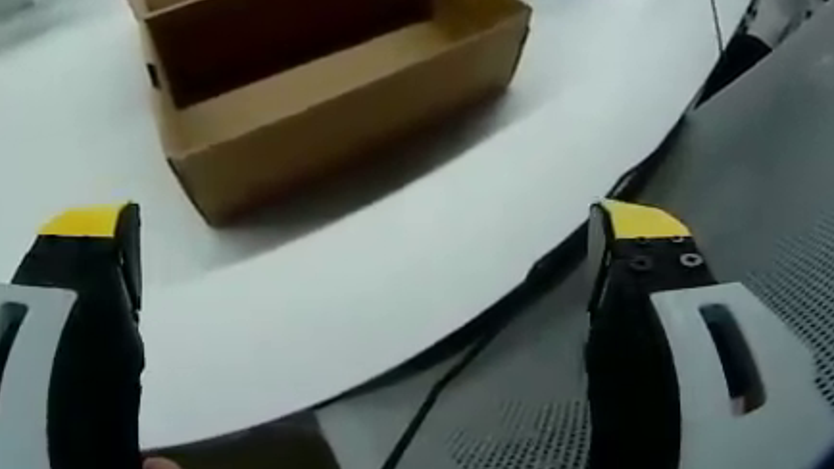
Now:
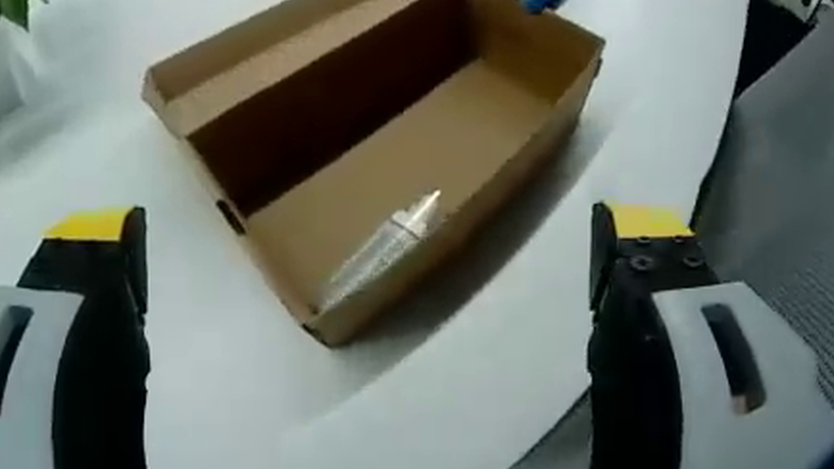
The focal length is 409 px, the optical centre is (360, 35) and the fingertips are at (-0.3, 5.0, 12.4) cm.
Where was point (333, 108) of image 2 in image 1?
[278, 28]
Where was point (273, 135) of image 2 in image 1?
[219, 38]
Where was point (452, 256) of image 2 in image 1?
[339, 163]
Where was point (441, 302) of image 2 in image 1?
[327, 206]
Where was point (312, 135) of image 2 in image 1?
[255, 48]
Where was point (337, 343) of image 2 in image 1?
[216, 221]
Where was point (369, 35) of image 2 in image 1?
out of view
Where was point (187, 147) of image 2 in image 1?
[143, 28]
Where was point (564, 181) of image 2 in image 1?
[478, 134]
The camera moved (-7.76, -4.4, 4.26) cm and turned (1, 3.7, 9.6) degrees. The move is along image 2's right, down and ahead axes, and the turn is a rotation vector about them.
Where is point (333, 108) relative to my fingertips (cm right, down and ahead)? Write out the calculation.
Same point in image 1: (278, 28)
Lens distortion: small
Without the rotation = (278, 28) rotated by (-1, -3.7, -9.6) degrees = (251, 51)
Parallax in x = 251 - 333 = -82 px
Pixels from centre = 251 - 360 = -109 px
Depth = (focal length * move right - pixels from centre * move ahead) / parallax = (409 * (-7.76) - (-109) * 4.26) / (-82) = (-3173.84 - (-464.34)) / (-82) = -2709.5 / (-82) = 33.0 cm
Right of the camera = (x - centre x) * depth / focal length = (333 - 360) * 33.0 / 409 = -2.2 cm
Down from the camera = (y - centre y) * depth / focal length = (108 - 35) * 33.0 / 409 = 5.9 cm
Offset = (right, down, depth) - fingertips = (-2.2, 5.9, 33.0) - (-0.3, 5.0, 12.4) = (-1.9, 0.9, 20.6) cm
Would the fingertips close on that exact spot? no
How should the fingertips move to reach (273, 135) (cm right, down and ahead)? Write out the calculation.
Same point in image 1: (219, 38)
Lens distortion: small
Without the rotation = (219, 38) rotated by (-1, -3.7, -9.6) degrees = (192, 72)
Parallax in x = 192 - 273 = -81 px
Pixels from centre = 192 - 360 = -168 px
Depth = (focal length * move right - pixels from centre * move ahead) / parallax = (409 * (-7.76) - (-168) * 4.26) / (-81) = (-3173.84 - (-715.68)) / (-81) = -2458.16 / (-81) = 30.3 cm
Right of the camera ~ -6.6 cm
Down from the camera ~ 7.7 cm
Offset = (right, down, depth) - fingertips = (-6.6, 7.7, 30.3) - (-0.3, 5.0, 12.4) = (-6.3, 2.7, 17.9) cm
Would the fingertips close on that exact spot? no
